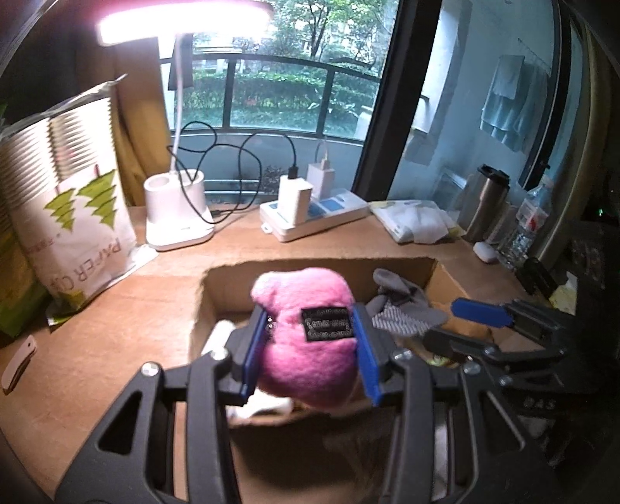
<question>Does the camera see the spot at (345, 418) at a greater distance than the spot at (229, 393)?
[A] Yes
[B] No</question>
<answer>A</answer>
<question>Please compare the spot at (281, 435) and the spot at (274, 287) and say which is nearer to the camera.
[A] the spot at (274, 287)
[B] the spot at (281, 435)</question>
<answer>A</answer>
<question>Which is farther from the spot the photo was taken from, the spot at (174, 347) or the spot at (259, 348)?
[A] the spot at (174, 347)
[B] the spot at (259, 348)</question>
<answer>A</answer>
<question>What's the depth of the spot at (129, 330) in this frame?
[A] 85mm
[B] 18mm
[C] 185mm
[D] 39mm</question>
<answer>C</answer>
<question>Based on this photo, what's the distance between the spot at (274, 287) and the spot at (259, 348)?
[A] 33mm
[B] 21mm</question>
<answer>A</answer>
